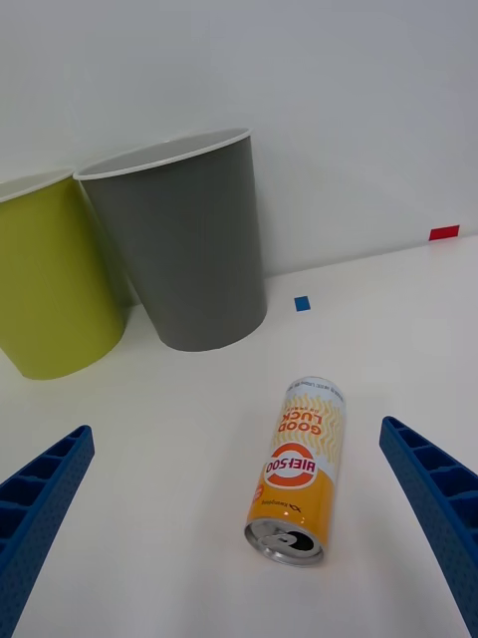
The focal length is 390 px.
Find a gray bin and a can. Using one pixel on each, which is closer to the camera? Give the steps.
Gray bin: pixel (188, 231), depth ≈ 40.2 cm
Can: pixel (291, 510), depth ≈ 23.8 cm
Comparison: 23.8 < 40.2
Closer to the camera: can
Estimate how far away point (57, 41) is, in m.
0.469
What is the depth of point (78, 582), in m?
0.278
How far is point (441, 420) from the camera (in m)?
0.331
